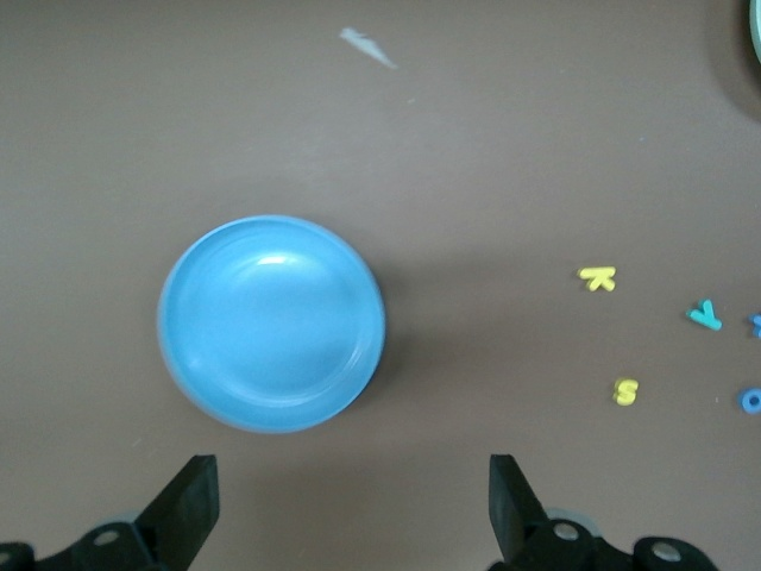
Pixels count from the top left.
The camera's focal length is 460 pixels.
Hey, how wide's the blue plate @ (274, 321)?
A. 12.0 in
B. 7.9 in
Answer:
B. 7.9 in
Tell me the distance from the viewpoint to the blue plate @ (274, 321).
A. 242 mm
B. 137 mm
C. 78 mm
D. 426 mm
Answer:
D. 426 mm
